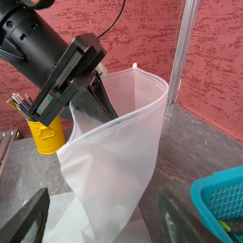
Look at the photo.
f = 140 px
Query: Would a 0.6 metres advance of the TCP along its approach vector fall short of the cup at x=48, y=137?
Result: No
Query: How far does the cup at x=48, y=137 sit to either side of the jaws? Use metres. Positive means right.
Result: -0.161
